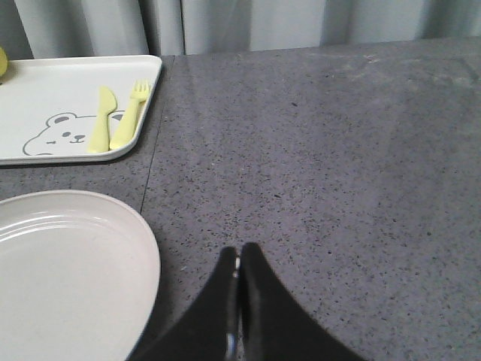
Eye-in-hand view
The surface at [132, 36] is 36 millimeters above the table.
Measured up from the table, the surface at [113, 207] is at 24 millimeters.
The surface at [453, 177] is 0 millimeters above the table.
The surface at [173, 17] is 61 millimeters above the table.
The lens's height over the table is 233 millimeters.
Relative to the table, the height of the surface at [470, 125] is 0 millimeters.
